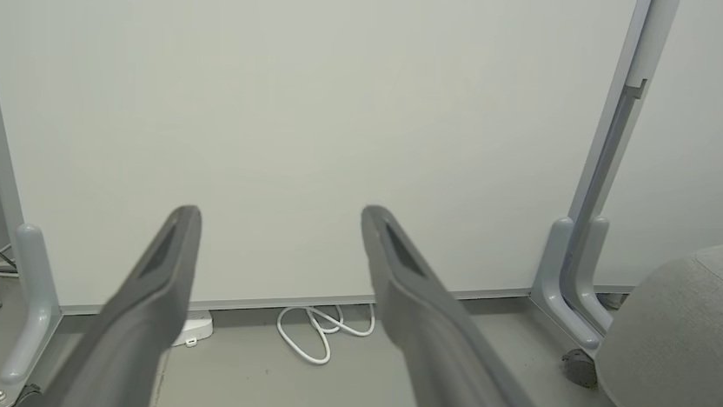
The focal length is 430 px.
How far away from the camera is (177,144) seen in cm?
62.9

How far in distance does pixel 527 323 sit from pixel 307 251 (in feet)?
1.688

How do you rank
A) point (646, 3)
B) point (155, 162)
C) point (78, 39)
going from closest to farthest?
point (78, 39) → point (155, 162) → point (646, 3)

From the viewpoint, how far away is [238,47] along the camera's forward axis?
59.1 centimetres

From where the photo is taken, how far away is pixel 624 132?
0.828 m

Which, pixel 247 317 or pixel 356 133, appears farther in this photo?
pixel 247 317

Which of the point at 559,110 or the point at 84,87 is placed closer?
the point at 84,87

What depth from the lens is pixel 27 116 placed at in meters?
0.552

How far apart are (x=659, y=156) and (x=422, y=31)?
0.538 m

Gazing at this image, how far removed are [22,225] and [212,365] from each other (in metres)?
0.402

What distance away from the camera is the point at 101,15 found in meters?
0.525

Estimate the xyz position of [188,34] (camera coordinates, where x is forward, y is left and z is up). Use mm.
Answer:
(565, 243, 241)

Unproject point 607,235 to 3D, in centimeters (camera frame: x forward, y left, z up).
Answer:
(93.8, -49.3, -6.2)

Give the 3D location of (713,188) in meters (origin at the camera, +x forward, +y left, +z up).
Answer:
(0.943, -0.703, 0.032)

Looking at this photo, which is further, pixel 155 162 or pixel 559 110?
pixel 559 110

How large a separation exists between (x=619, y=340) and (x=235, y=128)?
0.634 m

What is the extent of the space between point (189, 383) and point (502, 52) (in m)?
0.747

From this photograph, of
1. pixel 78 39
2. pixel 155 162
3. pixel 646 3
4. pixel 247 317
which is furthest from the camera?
pixel 247 317

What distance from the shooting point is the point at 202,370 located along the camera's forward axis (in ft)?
2.378

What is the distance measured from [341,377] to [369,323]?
0.518 ft

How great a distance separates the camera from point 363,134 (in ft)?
2.299

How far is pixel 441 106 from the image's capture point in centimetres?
71.5

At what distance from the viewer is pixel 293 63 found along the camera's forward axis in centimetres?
62.3
